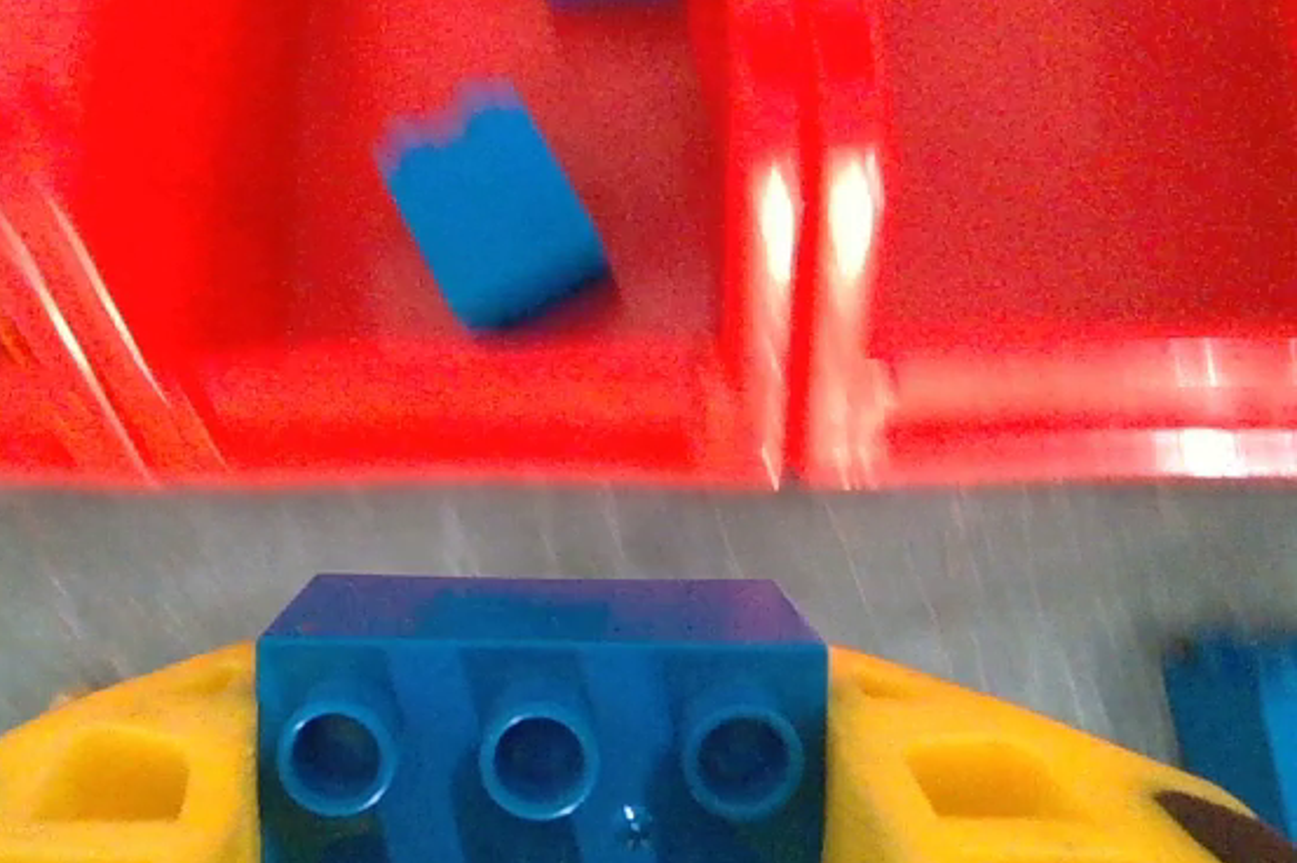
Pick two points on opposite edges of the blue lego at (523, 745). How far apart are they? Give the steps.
Physical size ≈ 4.5 cm
Opposite edges: (259, 745), (824, 745)
Size in the image = 824 − 259 = 565 px
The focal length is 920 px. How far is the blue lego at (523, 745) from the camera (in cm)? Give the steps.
Depth = focal length × physical size / size in the image = 920 × 4.5 / 565 = 7.3 cm
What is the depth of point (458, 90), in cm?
21.6
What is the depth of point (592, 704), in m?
0.07
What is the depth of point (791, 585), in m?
0.19
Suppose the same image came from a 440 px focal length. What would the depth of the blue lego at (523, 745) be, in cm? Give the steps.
Depth = focal length × physical size / size in the image = 440 × 4.5 / 565 = 3.5 cm
